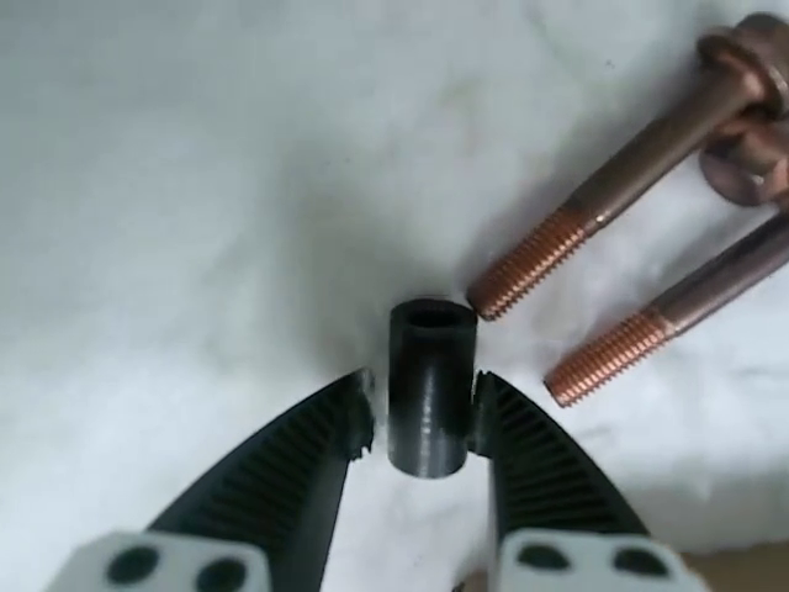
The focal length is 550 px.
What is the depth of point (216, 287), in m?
0.113
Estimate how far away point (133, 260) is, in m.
0.108
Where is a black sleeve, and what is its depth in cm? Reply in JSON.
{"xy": [432, 371], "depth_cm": 10.9}
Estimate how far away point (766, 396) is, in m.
0.152
